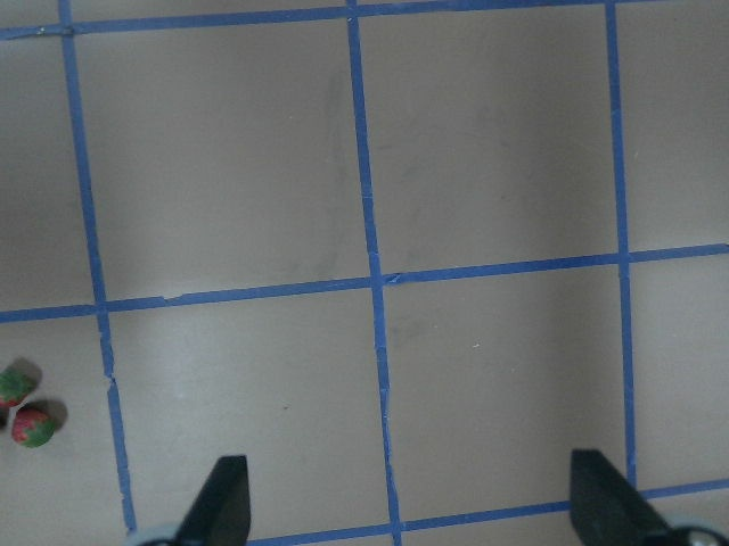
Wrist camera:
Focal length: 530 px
Operator: Pixel x=251, y=255 is how far from pixel x=532, y=270, in centimeters? Just the number.
Robot: 26
Operator: How far off is pixel x=103, y=479 from pixel x=197, y=56, in centimeters? Just the number.
Robot: 39
Operator: I need to know if pixel x=532, y=270 is closer than 30 cm to the camera.
Robot: no
Operator: What's the depth to pixel x=650, y=145, in centimeters? Just the number.
Robot: 49
